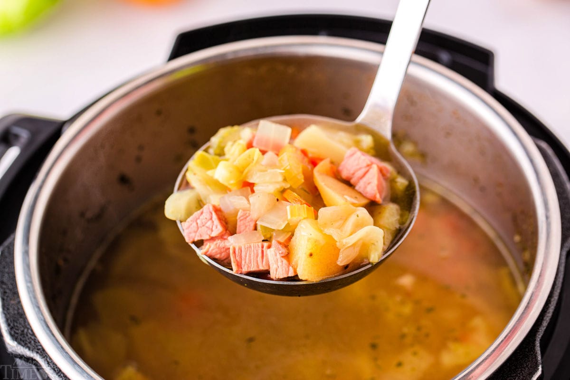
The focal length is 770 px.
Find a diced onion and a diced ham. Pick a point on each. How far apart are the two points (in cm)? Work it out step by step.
Diced onion: at (271, 136), depth ≈ 31.4 cm
Diced ham: at (365, 174), depth ≈ 29.9 cm
Offset across the image ≈ 4.0 cm
Depth offset = 31.4 - 29.9 = 1.5 cm
Straight-line distance = sqrt(offset across the image^2 + depth offset^2) = sqrt(4.0^2 + 1.5^2) = 4.3 cm
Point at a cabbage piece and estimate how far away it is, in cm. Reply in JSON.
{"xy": [343, 220], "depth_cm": 28.4}
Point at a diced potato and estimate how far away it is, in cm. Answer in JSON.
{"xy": [313, 252], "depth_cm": 27.6}
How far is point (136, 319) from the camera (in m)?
0.349
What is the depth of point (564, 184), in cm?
31.3
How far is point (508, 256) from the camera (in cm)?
36.4
